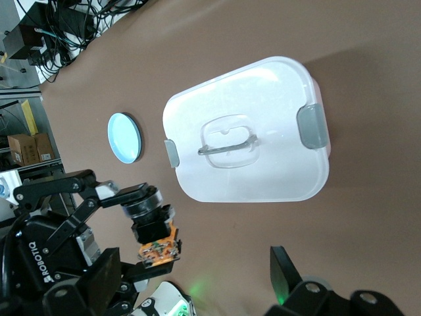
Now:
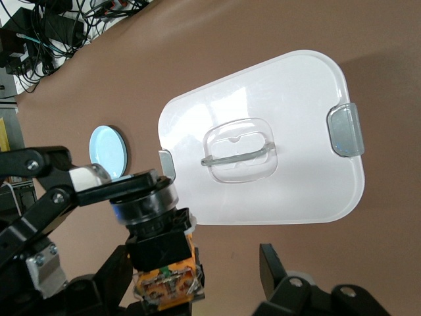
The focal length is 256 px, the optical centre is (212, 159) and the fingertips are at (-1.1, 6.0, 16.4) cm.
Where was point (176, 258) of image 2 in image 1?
[160, 236]
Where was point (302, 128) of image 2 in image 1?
[277, 124]
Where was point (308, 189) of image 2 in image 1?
[283, 174]
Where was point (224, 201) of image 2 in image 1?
[219, 183]
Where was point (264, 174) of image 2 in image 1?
[249, 161]
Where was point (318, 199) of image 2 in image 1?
[291, 183]
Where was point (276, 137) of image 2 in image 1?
[257, 131]
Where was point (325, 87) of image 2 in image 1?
[295, 90]
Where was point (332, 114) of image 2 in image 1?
[301, 113]
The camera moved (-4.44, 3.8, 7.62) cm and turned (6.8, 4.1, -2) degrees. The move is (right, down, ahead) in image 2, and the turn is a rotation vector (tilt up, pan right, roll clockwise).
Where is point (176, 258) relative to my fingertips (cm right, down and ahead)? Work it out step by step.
Same point in image 1: (160, 236)
Lens distortion: small
With the camera's turn undone = (160, 236) rotated by (-6.8, -4.1, 2) degrees = (134, 270)
Disparity in x = 134 − 176 = -42 px
Pixels from centre = 134 − 212 = -78 px
Depth = (focal length × move right − pixels from centre × move ahead) / disparity = (256 × (-4.44) − (-78) × 7.62) / (-42) = (-1136.64 − (-594.36)) / (-42) = -542.28 / (-42) = 12.9 cm
Right of the camera = (x − centre x) × depth / focal length = (176 − 212) × 12.9 / 256 = -1.8 cm
Down from the camera = (y − centre y) × depth / focal length = (258 − 159) × 12.9 / 256 = 5.0 cm
From the fingertips = (right, down, depth) − fingertips = (-1.8, 5.0, 12.9) − (-1.1, 6.0, 16.4) = (-0.7, -1.0, -3.5) cm
Is that point where the fingertips would close? maybe
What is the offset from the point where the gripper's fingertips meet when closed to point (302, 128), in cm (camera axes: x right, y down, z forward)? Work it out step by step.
Same point in image 1: (277, 124)
Lens distortion: small
With the camera's turn undone = (277, 124) rotated by (-6.8, -4.1, 2) degrees = (258, 157)
Disparity in x = 258 − 302 = -44 px
Pixels from centre = 258 − 212 = 46 px
Depth = (focal length × move right − pixels from centre × move ahead) / disparity = (256 × (-4.44) − 46 × 7.62) / (-44) = (-1136.64 − 350.52) / (-44) = -1487.16 / (-44) = 33.8 cm
Right of the camera = (x − centre x) × depth / focal length = (302 − 212) × 33.8 / 256 = 11.9 cm
Down from the camera = (y − centre y) × depth / focal length = (128 − 159) × 33.8 / 256 = -4.1 cm
From the fingertips = (right, down, depth) − fingertips = (11.9, -4.1, 33.8) − (-1.1, 6.0, 16.4) = (13.0, -10.1, 17.4) cm
Is that point where the fingertips would close? no
